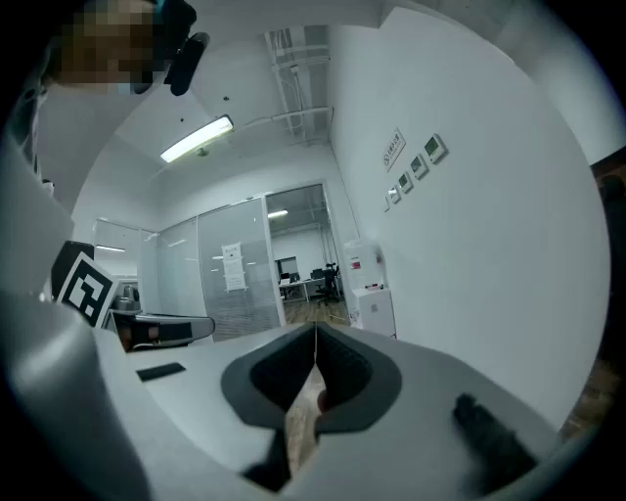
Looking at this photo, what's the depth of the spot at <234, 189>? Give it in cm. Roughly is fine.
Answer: 216
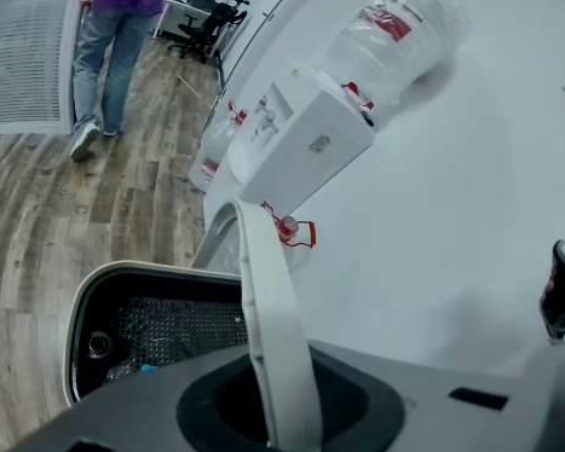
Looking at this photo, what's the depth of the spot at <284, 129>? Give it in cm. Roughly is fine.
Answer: 47
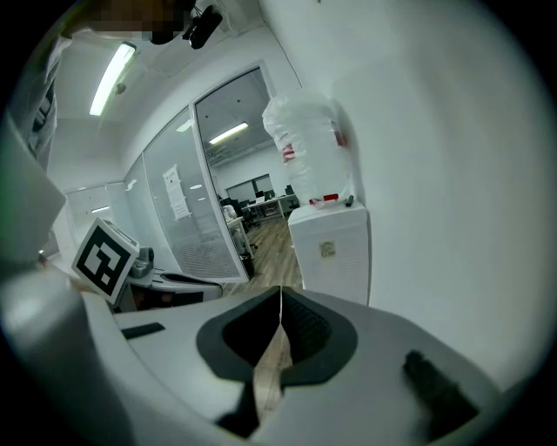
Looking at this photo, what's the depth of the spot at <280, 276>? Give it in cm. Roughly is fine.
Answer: 155
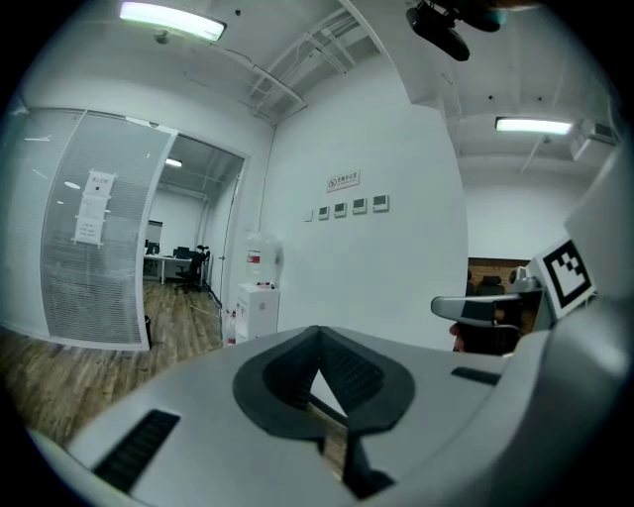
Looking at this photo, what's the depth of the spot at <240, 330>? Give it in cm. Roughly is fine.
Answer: 114
